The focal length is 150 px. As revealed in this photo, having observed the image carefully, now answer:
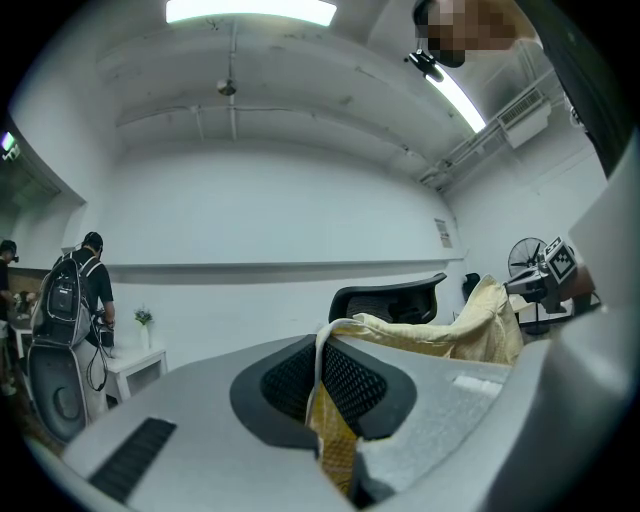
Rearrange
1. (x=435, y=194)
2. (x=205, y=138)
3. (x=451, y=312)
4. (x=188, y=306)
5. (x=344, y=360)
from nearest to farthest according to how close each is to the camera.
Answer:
(x=344, y=360), (x=188, y=306), (x=205, y=138), (x=451, y=312), (x=435, y=194)

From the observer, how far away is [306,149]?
1748mm

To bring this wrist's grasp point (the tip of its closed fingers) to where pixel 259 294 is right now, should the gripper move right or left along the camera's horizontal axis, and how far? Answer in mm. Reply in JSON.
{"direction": "left", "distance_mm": 531}

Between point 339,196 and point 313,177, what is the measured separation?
0.38 metres

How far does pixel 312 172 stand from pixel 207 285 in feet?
5.27

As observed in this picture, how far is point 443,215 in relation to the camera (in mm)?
2498

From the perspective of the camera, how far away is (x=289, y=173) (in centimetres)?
154.6

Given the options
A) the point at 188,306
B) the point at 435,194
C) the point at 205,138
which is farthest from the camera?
the point at 435,194

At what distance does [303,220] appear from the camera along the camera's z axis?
1441 millimetres

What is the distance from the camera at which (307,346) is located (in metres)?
0.09

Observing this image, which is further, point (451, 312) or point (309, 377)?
point (451, 312)

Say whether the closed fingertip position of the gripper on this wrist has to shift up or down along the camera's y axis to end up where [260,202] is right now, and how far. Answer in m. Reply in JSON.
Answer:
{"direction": "up", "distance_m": 0.570}

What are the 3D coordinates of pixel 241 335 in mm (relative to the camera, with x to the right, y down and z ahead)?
(-651, 648, 1070)

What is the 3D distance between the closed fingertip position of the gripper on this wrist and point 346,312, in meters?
0.23

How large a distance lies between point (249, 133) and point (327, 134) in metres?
1.00

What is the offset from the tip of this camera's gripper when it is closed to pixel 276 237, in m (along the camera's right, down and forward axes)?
(-0.406, -0.222, 1.200)

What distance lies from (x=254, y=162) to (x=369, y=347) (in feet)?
6.28

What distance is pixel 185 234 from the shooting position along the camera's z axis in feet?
3.41

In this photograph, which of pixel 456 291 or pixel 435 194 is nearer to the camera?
pixel 456 291

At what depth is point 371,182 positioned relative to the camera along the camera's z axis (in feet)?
6.40

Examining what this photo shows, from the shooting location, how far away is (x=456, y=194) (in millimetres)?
2453

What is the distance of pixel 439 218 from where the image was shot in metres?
2.40

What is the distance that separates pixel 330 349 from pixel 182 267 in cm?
149.0

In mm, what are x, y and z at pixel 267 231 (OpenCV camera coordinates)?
(-479, -223, 1297)

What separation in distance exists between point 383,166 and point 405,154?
430 millimetres

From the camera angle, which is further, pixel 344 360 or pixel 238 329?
pixel 238 329

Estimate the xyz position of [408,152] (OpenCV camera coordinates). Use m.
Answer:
(1.274, -1.522, 1.774)
